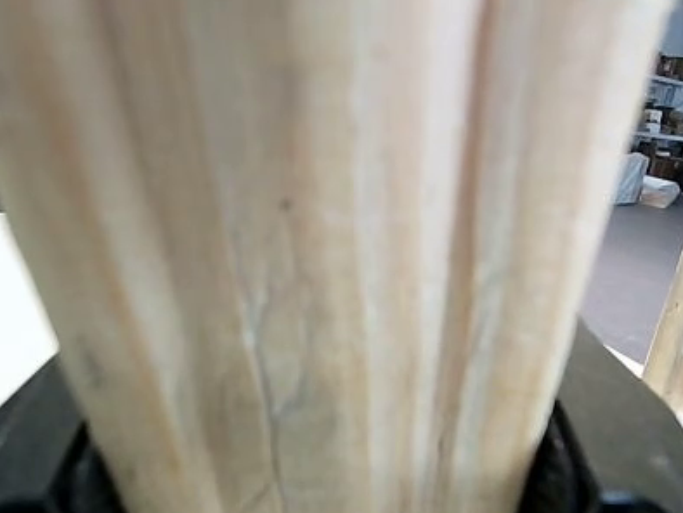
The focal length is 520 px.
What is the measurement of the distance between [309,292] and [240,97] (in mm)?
19

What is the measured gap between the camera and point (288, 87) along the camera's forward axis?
41mm

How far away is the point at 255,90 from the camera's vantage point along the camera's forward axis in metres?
0.041

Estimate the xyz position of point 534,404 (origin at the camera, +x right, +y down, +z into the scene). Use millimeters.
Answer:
(20, 15, 57)

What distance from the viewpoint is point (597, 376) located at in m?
0.063

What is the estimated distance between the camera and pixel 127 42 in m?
0.039

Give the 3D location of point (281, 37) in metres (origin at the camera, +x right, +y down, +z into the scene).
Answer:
(-0.005, -0.017, 0.039)

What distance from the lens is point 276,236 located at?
4.6cm

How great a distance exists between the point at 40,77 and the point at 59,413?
3.6 centimetres

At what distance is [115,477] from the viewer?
59 mm

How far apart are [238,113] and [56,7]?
0.052ft

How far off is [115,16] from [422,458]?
0.167 feet

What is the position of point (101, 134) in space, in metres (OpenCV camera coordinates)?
(-0.020, -0.010, 0.042)

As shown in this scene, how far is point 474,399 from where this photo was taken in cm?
5.5

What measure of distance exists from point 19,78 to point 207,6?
0.017 meters

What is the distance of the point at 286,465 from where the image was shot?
5.7cm

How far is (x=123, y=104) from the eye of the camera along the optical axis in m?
0.041
